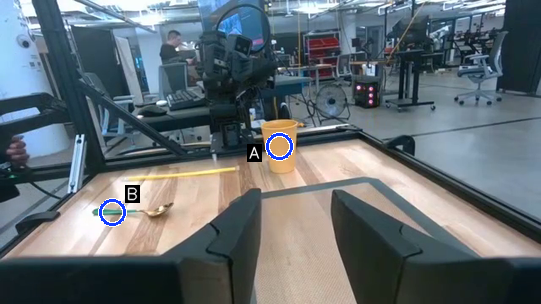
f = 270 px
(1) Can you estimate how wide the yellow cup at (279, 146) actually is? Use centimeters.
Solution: roughly 6 cm
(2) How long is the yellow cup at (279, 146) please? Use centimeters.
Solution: roughly 12 cm
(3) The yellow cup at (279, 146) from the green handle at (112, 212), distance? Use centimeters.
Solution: roughly 34 cm
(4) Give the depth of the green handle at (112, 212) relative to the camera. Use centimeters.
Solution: roughly 50 cm
